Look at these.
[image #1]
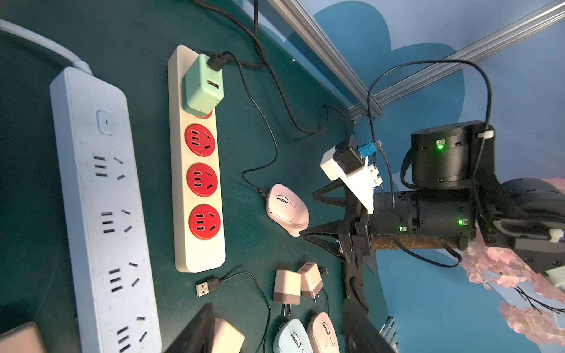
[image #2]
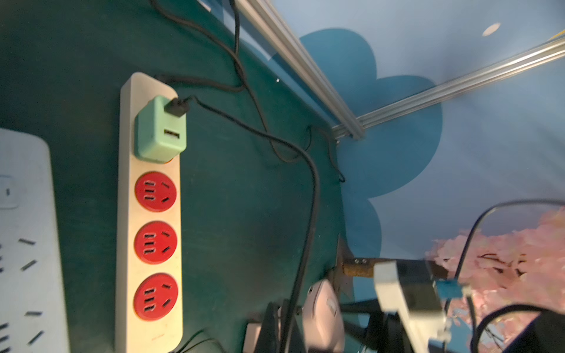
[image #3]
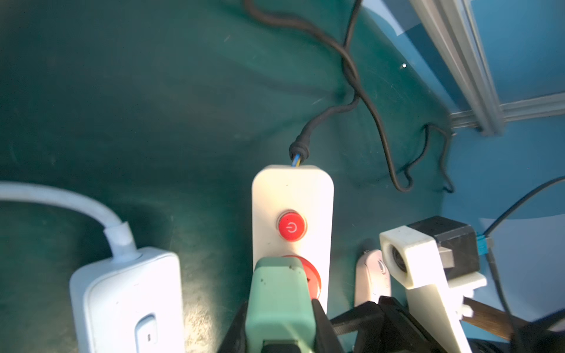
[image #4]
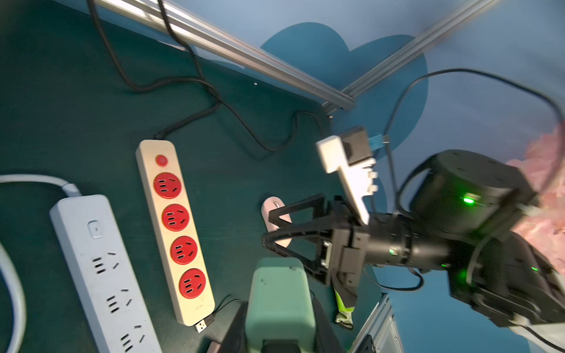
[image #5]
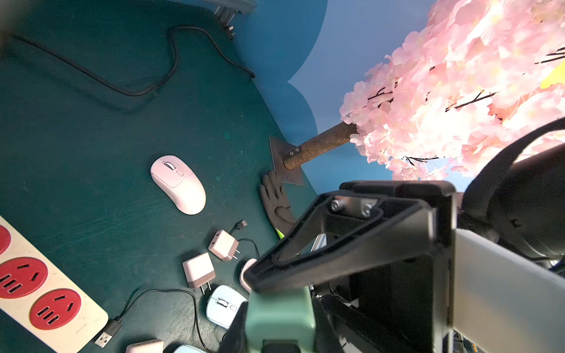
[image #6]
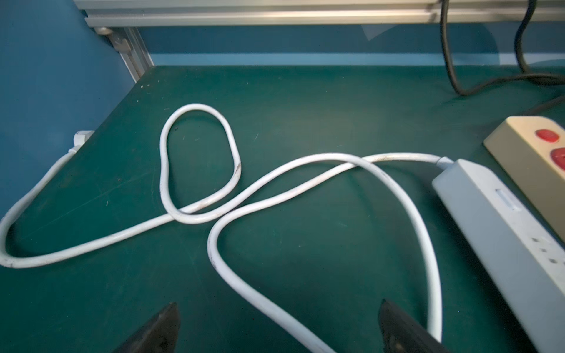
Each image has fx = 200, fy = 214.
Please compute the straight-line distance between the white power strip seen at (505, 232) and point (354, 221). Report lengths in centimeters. 8.8 cm
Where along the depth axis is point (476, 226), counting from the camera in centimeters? 13.3 cm
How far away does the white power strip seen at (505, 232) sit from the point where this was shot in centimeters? 12.0 cm
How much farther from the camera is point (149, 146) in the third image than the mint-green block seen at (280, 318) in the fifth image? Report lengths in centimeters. 5.1 cm
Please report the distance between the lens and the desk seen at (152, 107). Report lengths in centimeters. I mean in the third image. 12.3 cm
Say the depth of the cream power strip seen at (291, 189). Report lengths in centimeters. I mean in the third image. 10.8 cm
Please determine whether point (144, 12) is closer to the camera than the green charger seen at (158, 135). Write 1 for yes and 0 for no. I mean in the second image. 0
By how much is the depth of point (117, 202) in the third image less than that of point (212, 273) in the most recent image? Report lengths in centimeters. 3.1 cm
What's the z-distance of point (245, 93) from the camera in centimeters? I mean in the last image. 29.0 cm
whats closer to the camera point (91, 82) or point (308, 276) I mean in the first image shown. point (91, 82)
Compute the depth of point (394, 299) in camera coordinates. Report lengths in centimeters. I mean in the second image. 17.9 cm
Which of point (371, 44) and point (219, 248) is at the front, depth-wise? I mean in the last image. point (219, 248)
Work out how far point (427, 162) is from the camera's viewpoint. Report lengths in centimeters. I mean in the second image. 60.2 cm
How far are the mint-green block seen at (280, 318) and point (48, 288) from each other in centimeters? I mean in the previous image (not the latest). 28.0 cm
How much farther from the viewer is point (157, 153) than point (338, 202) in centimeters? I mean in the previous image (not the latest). 23.0 cm
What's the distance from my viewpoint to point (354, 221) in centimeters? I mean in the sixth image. 16.7 cm
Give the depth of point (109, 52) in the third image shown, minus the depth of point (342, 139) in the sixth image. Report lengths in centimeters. -11.8 cm
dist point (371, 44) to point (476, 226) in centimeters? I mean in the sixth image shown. 31.2 cm
